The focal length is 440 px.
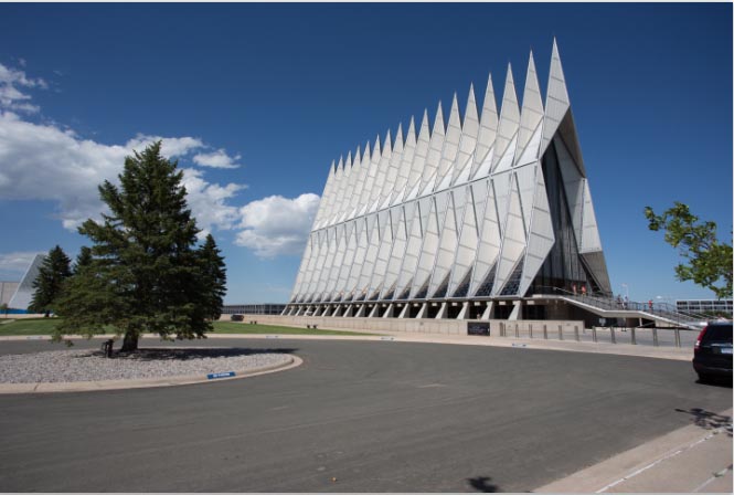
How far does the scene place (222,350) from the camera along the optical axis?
19172 mm

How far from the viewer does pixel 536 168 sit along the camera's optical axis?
129ft

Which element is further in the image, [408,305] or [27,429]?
[408,305]

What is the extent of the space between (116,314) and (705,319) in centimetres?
3893

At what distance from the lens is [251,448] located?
5520 mm

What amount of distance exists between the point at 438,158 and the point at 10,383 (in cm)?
5226

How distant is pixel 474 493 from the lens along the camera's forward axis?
4.09m

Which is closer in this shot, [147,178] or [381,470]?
[381,470]

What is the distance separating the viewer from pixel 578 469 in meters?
4.76

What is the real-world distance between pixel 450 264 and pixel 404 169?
68.3 ft

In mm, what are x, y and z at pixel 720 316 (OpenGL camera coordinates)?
(29164, -5696, -36719)

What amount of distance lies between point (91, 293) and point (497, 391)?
12.5m

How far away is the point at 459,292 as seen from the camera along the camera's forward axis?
43469 mm

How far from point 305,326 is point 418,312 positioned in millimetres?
15138

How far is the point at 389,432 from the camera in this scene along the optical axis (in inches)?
246

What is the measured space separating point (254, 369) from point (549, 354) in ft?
40.9

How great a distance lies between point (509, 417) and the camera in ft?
23.5

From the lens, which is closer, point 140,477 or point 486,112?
point 140,477

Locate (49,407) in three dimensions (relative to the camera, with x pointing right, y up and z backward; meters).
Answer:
(-5.87, -2.94, -8.21)

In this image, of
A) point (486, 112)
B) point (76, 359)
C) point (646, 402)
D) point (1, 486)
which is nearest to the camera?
point (1, 486)

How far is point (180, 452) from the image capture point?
534cm

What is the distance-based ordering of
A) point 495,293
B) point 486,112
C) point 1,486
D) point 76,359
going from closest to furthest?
point 1,486 < point 76,359 < point 495,293 < point 486,112

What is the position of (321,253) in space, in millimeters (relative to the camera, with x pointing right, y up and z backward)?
(-7842, -1052, -77062)
